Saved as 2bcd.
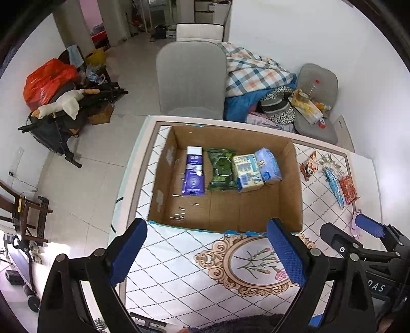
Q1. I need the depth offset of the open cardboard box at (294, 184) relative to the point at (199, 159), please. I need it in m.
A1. -0.096

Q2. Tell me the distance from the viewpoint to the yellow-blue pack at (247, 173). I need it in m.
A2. 0.402

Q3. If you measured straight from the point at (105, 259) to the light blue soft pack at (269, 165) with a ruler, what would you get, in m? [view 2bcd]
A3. 0.411

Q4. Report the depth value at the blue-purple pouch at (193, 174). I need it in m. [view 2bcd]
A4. 0.433

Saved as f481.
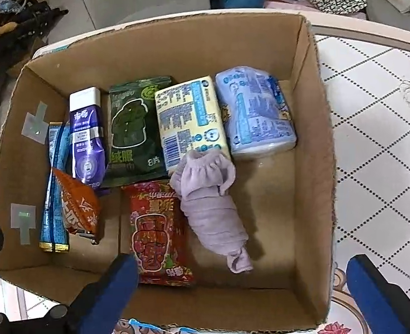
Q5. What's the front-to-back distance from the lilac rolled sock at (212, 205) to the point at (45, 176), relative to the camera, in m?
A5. 0.090

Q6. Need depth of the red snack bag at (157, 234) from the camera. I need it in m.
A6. 0.252

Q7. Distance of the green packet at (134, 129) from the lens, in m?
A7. 0.267

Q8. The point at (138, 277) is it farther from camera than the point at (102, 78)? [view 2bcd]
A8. No.

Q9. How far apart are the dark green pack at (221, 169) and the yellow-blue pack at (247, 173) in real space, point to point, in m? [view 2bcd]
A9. 0.072

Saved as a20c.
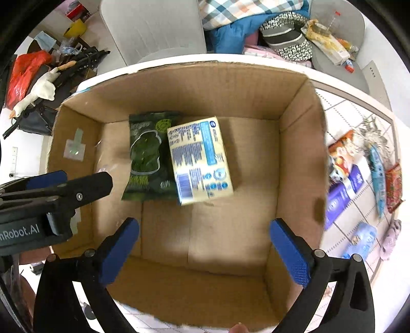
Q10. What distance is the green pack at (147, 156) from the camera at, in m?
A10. 0.190

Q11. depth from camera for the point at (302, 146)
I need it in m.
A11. 0.136

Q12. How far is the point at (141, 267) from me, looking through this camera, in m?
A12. 0.201

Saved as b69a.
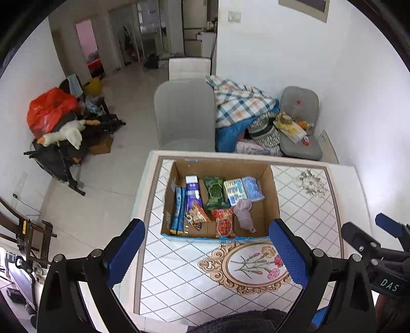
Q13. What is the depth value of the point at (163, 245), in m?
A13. 0.476

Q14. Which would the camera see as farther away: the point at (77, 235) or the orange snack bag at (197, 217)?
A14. point at (77, 235)

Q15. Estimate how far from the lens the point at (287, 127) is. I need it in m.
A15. 1.100

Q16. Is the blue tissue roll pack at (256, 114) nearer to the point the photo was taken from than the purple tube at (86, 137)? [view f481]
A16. Yes.

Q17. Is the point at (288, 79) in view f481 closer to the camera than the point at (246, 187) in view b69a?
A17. Yes.

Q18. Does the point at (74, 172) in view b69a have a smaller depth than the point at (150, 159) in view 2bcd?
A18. No.

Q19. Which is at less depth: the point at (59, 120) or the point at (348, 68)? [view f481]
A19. point at (348, 68)

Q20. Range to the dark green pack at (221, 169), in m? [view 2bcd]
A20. 0.414

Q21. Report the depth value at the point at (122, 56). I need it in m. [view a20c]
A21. 0.517

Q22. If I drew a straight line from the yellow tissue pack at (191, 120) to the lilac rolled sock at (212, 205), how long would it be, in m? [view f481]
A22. 0.084

